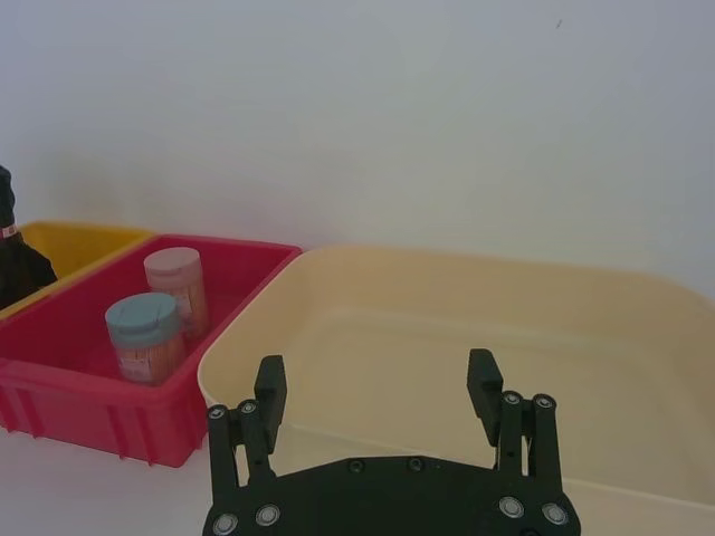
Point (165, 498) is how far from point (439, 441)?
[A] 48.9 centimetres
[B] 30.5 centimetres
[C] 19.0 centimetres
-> C
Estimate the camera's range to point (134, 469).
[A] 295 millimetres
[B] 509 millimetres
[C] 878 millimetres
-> A
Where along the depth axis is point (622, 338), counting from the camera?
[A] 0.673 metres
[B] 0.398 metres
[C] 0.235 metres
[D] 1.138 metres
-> B
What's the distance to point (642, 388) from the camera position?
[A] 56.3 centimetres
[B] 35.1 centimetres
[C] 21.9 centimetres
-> B
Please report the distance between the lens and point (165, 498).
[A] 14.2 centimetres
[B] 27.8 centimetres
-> B
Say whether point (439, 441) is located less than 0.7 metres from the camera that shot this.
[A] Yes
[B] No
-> A
